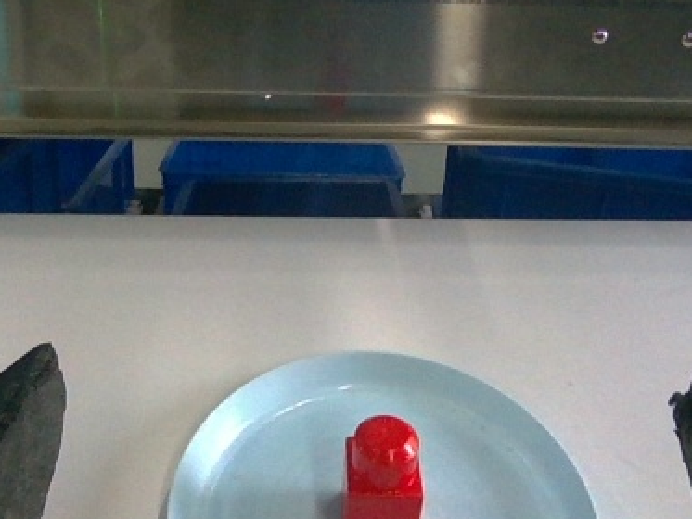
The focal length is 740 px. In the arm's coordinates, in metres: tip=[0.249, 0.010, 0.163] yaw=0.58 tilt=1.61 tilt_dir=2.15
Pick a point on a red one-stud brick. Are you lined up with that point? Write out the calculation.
Red one-stud brick: pixel (384, 486)
Going straight down, the gripper lands: below the image
Gap right in the image ~ 0.023 m
Gap up in the image ~ 0.124 m
Image right, in the arm's axes = (cos(yaw), sin(yaw)) = (cos(0.58), sin(0.58)) = (0.836, 0.548)
Image up, in the arm's axes = (-sin(yaw), cos(yaw)) = (-0.548, 0.836)
Move = gap right * image right + gap up * image up = 0.023 * (0.836, 0.548) + 0.124 * (-0.548, 0.836) = (-0.049, 0.116) m
Target = tip + move = (0.249, 0.010) + (-0.049, 0.116) = (0.200, 0.126) m
Distance to move = sqrt((-0.049)**2 + 0.116**2) = 0.126 m
Lined up (within 0.02 m)? 0.126 >= 0.02, so no
